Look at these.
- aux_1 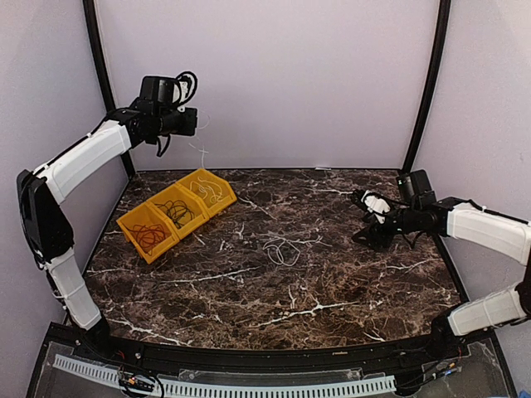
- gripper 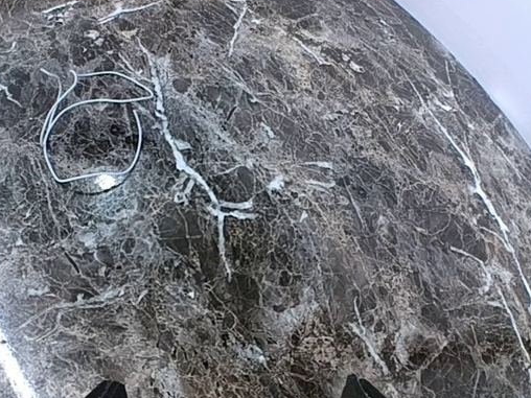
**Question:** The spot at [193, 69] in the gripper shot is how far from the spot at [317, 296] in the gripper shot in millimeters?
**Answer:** I'd say 209 millimeters.

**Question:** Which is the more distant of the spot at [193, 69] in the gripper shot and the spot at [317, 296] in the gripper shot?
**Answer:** It would be the spot at [193, 69] in the gripper shot.

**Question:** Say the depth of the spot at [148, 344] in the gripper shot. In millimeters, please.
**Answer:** That's 198 millimeters.

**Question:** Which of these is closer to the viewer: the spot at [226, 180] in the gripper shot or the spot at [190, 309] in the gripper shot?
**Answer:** It's the spot at [190, 309] in the gripper shot.

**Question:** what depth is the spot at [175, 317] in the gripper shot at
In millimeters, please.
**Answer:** 209 millimeters, roughly.

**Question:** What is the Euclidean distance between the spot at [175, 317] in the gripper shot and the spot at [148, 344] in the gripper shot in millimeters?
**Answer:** 25 millimeters or so.

